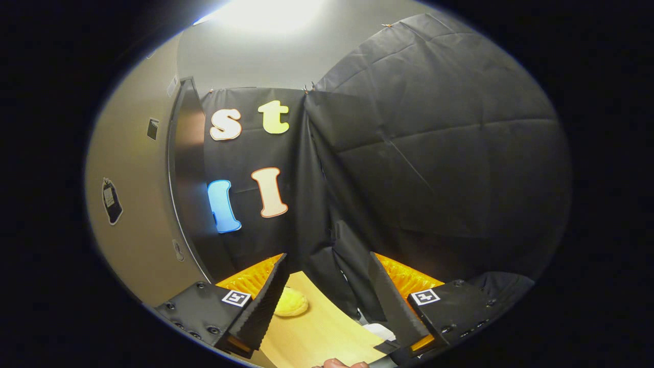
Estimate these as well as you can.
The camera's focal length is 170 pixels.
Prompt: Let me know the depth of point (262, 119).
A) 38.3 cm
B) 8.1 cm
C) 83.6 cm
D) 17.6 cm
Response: C

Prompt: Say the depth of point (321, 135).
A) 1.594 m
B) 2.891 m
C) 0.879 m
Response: C

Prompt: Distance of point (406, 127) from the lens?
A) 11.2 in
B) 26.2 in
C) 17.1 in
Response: C

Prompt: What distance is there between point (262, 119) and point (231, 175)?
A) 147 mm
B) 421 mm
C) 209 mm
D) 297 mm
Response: B

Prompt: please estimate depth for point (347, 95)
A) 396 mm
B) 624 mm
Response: B

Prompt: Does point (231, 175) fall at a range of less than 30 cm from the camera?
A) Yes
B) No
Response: B

